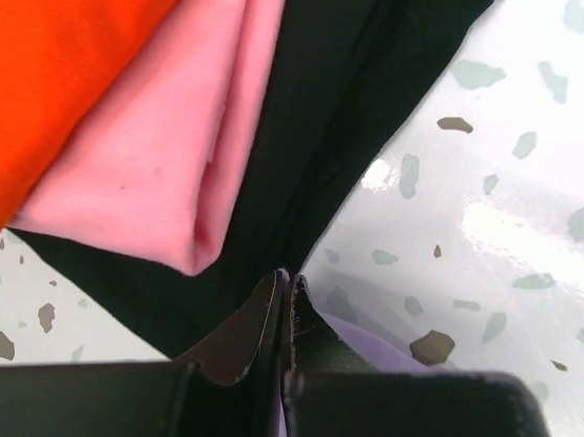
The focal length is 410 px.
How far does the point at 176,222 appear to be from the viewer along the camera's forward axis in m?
0.13

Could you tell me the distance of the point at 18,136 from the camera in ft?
0.44

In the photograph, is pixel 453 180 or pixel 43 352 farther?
pixel 43 352

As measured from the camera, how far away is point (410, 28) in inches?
6.13

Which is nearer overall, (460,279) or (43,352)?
(460,279)

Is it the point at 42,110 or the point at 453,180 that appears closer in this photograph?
the point at 42,110

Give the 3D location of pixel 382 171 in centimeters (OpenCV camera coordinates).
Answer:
(4.0, -2.1, 17.9)

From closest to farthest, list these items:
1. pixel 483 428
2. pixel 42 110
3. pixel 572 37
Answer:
pixel 483 428
pixel 42 110
pixel 572 37

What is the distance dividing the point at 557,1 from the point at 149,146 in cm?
16.5

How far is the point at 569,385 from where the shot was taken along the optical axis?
15.7cm

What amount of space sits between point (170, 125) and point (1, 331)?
20.1 centimetres

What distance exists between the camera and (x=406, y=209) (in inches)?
6.93

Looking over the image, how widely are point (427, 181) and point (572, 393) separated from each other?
0.333ft

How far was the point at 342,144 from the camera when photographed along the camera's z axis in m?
0.17

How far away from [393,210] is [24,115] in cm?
14.0

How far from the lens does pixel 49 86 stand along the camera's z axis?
0.13 meters

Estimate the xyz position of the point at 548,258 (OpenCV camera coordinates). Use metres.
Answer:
(0.102, 0.016, 0.158)

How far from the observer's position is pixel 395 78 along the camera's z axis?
0.16 metres

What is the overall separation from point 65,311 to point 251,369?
0.684 ft

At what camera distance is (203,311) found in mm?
167

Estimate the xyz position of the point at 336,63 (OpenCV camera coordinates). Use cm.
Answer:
(1.6, -5.5, 14.5)

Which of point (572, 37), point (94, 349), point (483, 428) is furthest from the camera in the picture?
point (94, 349)

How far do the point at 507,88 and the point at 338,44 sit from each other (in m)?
0.07
